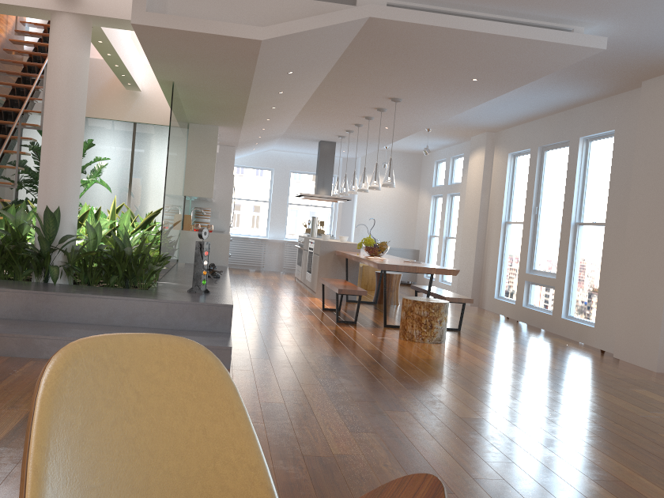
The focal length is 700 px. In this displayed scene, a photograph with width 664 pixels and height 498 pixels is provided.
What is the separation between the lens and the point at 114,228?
253 inches

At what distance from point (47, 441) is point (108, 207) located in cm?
907

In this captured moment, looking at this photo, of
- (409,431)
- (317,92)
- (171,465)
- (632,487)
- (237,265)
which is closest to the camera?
(171,465)

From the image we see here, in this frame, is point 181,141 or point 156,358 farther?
point 181,141

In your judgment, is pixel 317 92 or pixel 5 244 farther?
pixel 317 92

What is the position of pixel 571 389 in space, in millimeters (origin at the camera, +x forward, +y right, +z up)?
(5143, 1756, -1030)

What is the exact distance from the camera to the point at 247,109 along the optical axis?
792 centimetres

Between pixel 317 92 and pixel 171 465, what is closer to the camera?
pixel 171 465

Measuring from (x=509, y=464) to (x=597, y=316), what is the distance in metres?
4.70

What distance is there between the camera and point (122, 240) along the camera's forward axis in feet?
21.2

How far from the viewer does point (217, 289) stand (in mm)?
6401

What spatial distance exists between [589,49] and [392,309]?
492cm

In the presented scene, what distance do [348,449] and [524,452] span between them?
90 cm

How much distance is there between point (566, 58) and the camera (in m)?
5.58

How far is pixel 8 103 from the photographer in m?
7.93

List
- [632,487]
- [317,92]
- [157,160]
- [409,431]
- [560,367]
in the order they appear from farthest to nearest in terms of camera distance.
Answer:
1. [157,160]
2. [317,92]
3. [560,367]
4. [409,431]
5. [632,487]

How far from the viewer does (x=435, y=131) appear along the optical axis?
11246 millimetres

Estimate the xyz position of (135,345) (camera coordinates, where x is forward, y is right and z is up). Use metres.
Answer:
(1.63, -0.46, -0.23)

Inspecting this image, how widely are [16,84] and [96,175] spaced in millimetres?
1595

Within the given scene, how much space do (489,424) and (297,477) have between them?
1500 millimetres

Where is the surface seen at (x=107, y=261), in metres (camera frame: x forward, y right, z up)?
(5.85, -1.87, -0.10)

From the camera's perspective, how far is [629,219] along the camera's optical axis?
6.85 metres

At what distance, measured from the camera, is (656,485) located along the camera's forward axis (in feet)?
10.3
